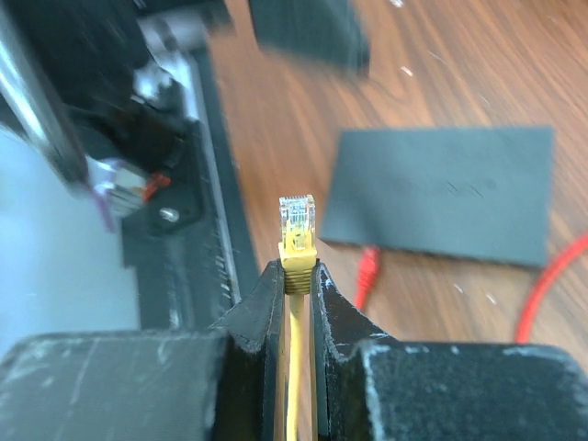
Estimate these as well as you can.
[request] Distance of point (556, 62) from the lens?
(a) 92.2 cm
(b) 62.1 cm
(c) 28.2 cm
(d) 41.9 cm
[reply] c
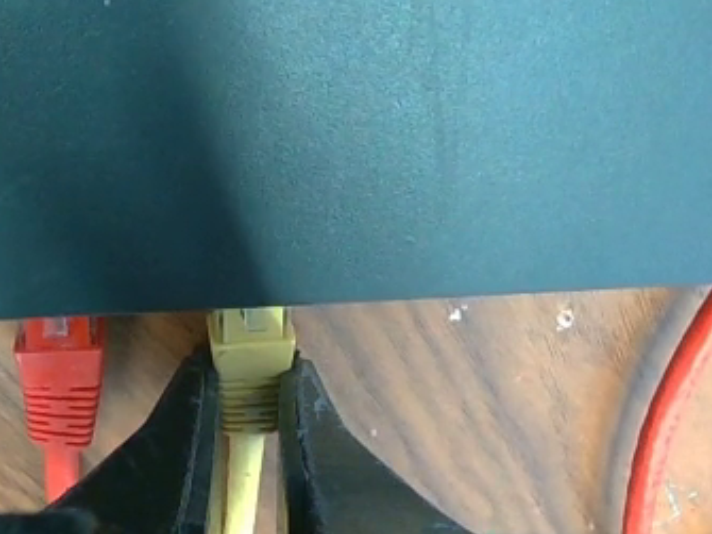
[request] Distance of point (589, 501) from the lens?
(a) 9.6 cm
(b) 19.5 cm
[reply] b
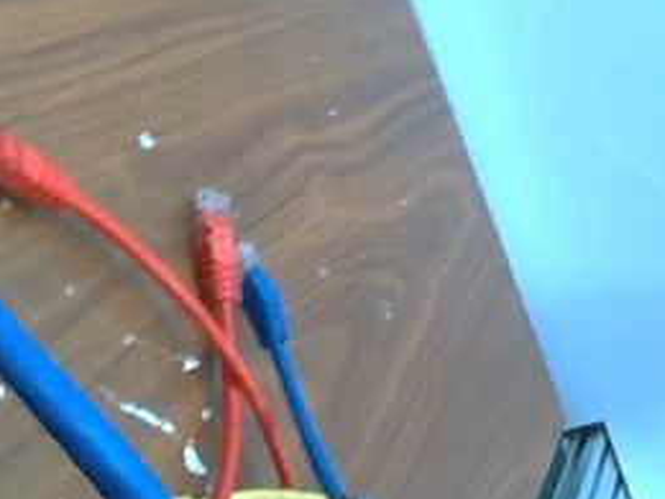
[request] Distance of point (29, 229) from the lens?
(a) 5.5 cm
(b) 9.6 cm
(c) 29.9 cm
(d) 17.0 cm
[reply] c
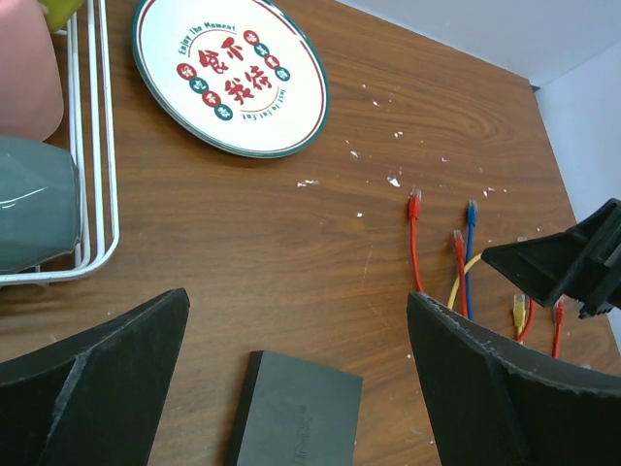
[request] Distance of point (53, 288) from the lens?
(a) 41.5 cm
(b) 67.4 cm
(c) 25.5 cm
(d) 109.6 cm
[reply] c
